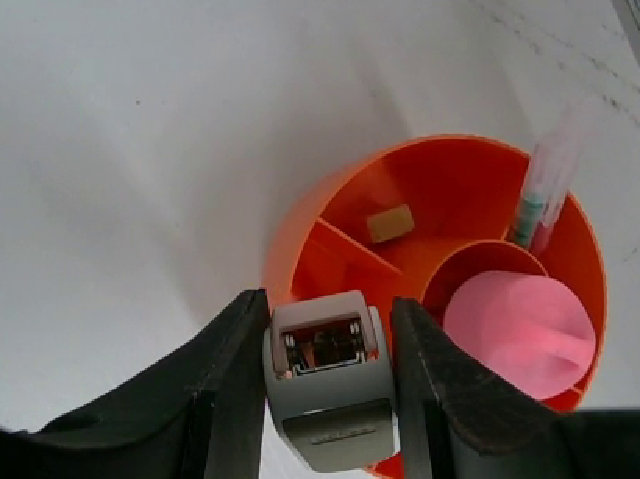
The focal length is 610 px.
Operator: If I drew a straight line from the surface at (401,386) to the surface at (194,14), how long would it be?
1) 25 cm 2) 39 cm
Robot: 1)
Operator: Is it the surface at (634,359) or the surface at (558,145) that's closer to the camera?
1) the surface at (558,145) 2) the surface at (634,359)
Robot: 1)
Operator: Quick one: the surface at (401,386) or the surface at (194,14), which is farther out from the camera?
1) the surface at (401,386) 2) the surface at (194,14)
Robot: 2)
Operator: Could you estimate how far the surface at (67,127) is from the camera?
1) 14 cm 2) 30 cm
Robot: 2)
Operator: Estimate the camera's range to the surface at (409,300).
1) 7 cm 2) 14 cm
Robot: 2)
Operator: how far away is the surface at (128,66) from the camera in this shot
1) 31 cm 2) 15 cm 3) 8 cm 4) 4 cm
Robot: 1)
